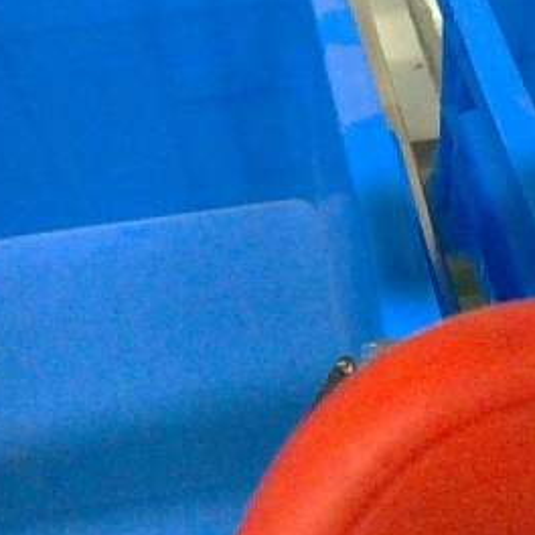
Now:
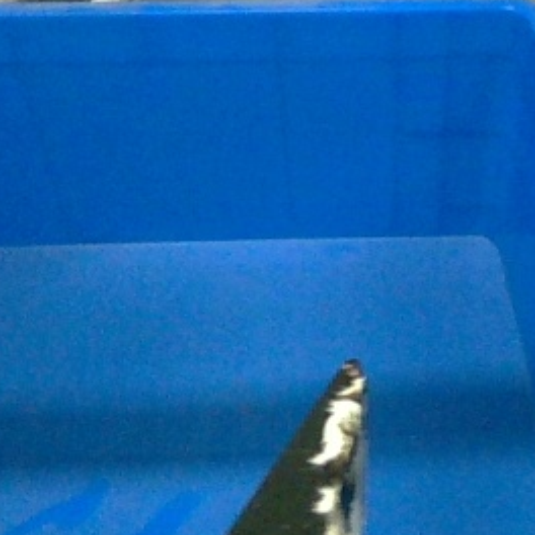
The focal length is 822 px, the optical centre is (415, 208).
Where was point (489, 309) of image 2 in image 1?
[307, 292]
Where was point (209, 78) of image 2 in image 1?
out of view
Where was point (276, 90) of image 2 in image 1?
[2, 71]
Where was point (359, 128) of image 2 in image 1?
[122, 103]
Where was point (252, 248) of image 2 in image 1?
[28, 245]
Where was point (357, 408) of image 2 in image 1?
on the gripper
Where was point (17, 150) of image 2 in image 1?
out of view
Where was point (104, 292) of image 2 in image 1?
out of view
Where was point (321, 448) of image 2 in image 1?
on the gripper
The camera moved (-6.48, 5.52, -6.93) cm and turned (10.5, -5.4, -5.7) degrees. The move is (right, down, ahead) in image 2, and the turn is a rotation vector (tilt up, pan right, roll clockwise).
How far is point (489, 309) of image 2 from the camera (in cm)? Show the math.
Same point in image 1: (307, 292)
Lens distortion: small
With the camera's turn undone = (307, 292) rotated by (-10.5, 5.4, 5.7) degrees = (367, 440)
Shift in y = 440 - 309 = 131 px
Pixels from centre = 440 - 208 = 232 px
Depth = (focal length · move down - pixels from centre · move ahead) / shift = (822 · 5.52 - 232 · (-6.93)) / 131 = (4537.44 - (-1607.76)) / 131 = 6145.2 / 131 = 46.9 cm
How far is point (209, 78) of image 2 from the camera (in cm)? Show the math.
Same point in image 1: out of view, so can't triangulate
Estimated depth ≈ 43.3 cm
